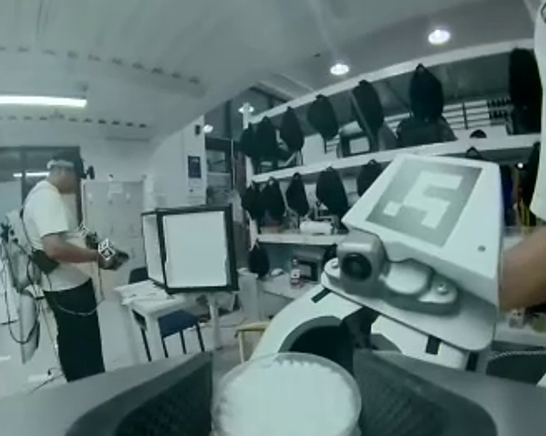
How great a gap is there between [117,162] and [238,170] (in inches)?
106.68

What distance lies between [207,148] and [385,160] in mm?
4964

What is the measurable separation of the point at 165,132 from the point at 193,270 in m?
3.516

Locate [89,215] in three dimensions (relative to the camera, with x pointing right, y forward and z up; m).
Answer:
(-2.678, 3.213, 0.066)

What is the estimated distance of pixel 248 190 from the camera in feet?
5.661

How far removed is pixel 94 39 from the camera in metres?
1.726

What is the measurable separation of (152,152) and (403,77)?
4328 millimetres

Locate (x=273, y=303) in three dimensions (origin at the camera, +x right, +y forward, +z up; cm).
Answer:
(0.8, 266.8, -94.7)

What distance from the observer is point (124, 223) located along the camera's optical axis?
353.0 centimetres

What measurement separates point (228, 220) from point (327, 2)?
174.2 cm

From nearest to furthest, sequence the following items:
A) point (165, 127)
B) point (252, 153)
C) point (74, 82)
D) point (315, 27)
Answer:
point (252, 153) → point (315, 27) → point (74, 82) → point (165, 127)

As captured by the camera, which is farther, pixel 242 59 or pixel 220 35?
pixel 242 59

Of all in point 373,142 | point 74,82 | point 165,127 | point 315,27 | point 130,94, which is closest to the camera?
point 373,142

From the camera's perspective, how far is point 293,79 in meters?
6.390

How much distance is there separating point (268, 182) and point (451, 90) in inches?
47.33

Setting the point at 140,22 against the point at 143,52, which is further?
the point at 143,52

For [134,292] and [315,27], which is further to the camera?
[315,27]

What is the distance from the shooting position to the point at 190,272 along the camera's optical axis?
4.062ft

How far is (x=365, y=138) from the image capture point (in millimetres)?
1298

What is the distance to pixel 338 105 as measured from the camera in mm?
1402

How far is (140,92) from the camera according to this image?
112.42 inches

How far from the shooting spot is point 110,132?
3726 millimetres

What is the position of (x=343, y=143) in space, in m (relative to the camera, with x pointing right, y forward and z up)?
(0.408, 1.403, 0.433)
